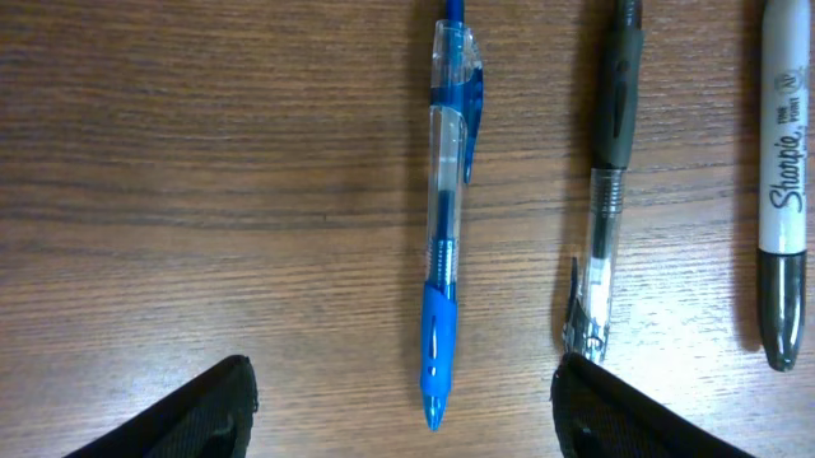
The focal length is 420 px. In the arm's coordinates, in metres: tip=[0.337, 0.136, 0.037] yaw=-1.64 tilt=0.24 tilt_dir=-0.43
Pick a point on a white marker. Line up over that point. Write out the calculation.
White marker: at (785, 33)
Where the gripper would land: (393, 294)
Offset right in the picture: about 0.120 m
Offset up in the picture: about 0.086 m
Picture right, in the arm's axes = (cos(yaw), sin(yaw)) = (cos(-1.64), sin(-1.64)) = (-0.069, -0.998)
Picture up, in the arm's axes = (-sin(yaw), cos(yaw)) = (0.998, -0.069)
Move = offset right * picture right + offset up * picture up = 0.120 * (-0.069, -0.998) + 0.086 * (0.998, -0.069) = (0.078, -0.126) m
Target = tip + move = (0.337, 0.136) + (0.078, -0.126) = (0.415, 0.010) m
Length of the move = sqrt(0.078^2 + (-0.126)^2) = 0.148 m
Already lined up (within 0.02 m)? 0.148 >= 0.02, so no
